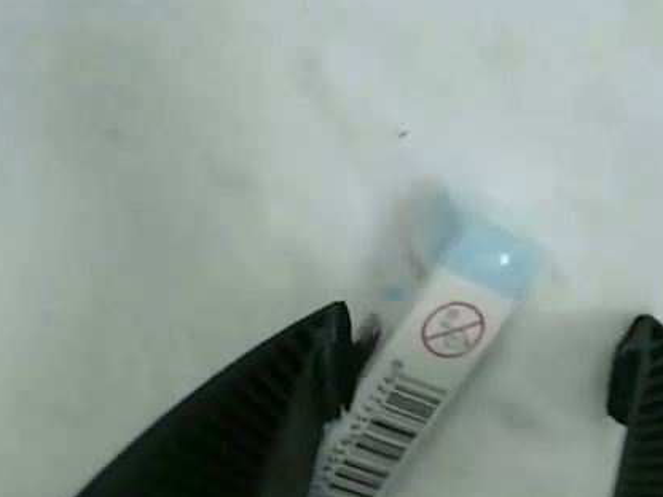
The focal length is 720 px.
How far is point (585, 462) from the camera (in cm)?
13.4
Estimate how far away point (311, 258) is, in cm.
14.1
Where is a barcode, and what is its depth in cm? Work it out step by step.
Pixel: (392, 419)
Edge pixels: (356, 424), (403, 457)
Apparent size = sqrt((403 - 356)^2 + (457 - 424)^2) = 57 px
True size: about 1.1 cm
Distance from the camera = focal length * true size / apparent size = 720 * 1.1 / 57 = 13.9 cm
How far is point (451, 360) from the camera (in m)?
0.129
